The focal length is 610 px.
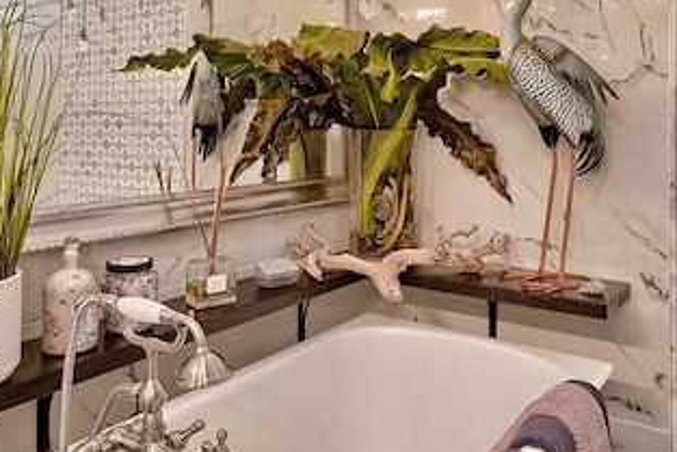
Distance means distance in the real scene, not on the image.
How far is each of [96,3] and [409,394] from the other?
1.30 metres

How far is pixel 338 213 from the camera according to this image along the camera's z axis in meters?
2.12

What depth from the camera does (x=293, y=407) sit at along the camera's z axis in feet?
5.38

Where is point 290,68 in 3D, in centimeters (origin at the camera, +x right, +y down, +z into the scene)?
(-13, -43, 161)

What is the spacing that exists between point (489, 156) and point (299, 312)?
74 centimetres

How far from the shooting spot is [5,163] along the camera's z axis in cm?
104

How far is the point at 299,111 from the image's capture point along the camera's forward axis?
165 cm

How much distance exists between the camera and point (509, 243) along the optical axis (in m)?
1.93

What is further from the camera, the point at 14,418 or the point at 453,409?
the point at 453,409

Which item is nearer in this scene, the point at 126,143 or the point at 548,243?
the point at 126,143

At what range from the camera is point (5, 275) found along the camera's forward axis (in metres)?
1.06

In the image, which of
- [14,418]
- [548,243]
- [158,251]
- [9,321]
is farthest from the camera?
[548,243]

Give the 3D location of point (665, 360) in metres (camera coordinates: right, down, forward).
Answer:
(0.90, 0.36, 1.74)

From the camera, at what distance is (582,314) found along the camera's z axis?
1608mm

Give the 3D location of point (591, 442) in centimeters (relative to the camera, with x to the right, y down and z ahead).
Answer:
(48, 40, 122)

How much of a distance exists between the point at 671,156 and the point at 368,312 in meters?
1.12

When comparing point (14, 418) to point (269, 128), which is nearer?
point (14, 418)

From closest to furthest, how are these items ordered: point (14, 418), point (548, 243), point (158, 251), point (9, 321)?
point (9, 321), point (14, 418), point (158, 251), point (548, 243)

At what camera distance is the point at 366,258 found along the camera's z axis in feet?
6.49

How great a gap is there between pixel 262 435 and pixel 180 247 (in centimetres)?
50

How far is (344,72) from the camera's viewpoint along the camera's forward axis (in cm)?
171

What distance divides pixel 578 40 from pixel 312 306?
3.78ft

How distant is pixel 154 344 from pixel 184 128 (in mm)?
764
